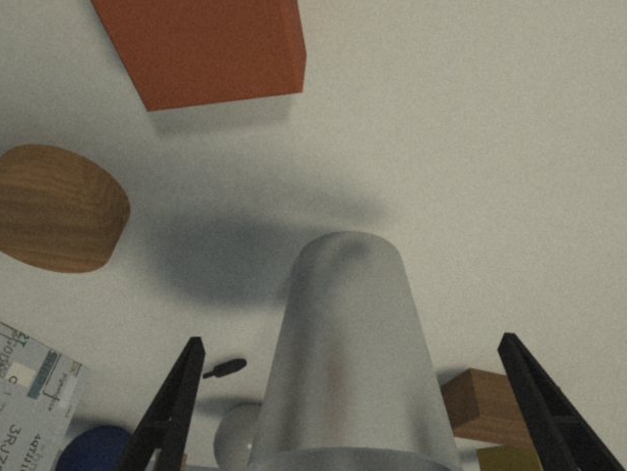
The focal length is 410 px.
The ball near (236, 440) is how far from the camera? -> 28.4 cm.
camera to the cup near (352, 373) distance pls -> 12.0 cm.
Guess how far point (162, 184) is from the lens. -> 15.2 cm.
By what amount is point (546, 328) deeper than the block near (204, 40)? -> 12.8 cm.
dist the plug near (226, 368) to the block near (204, 40)? -> 21.1 cm.
Tell me which of the plug near (226, 368) and the cylinder near (54, 209) is more distant from the lens. -> The plug.
